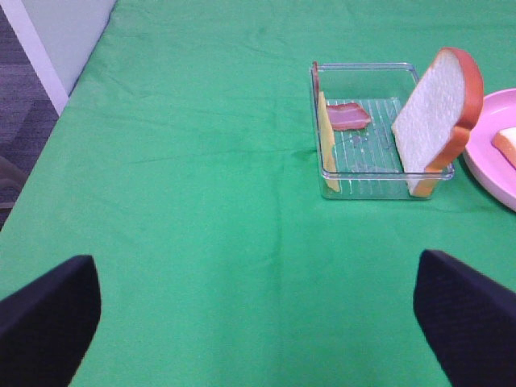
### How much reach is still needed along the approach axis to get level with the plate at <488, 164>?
0.326 meters.

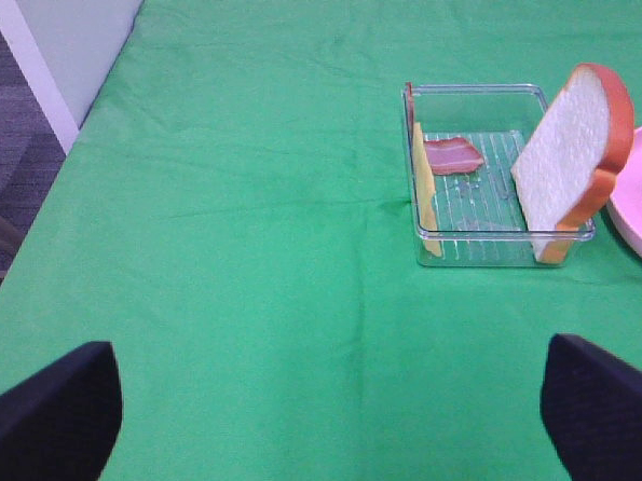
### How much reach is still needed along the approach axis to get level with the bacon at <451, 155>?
0.408 meters.

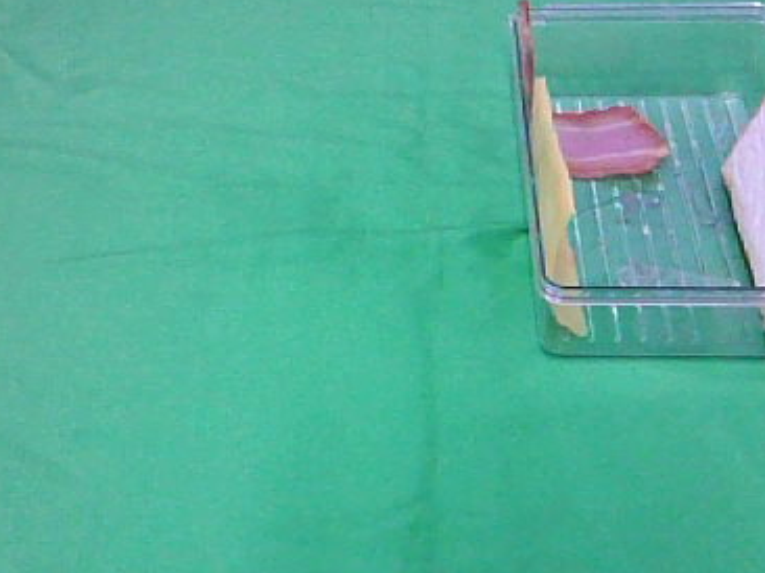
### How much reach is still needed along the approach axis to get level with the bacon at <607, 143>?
0.407 meters.

